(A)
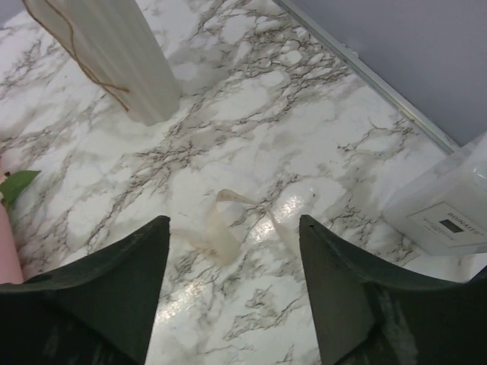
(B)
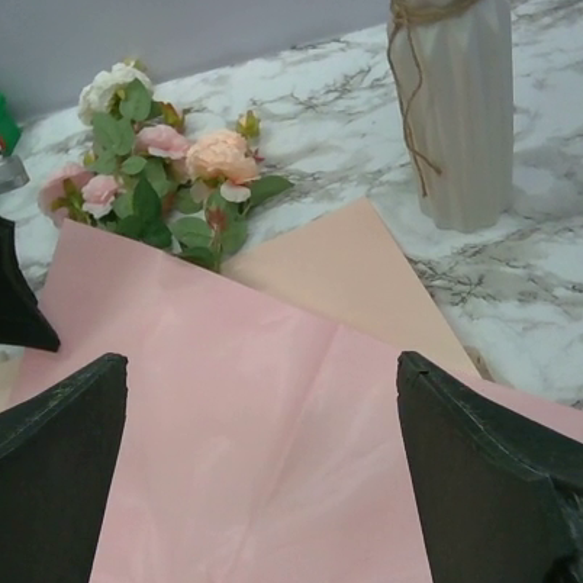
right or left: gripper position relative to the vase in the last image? left
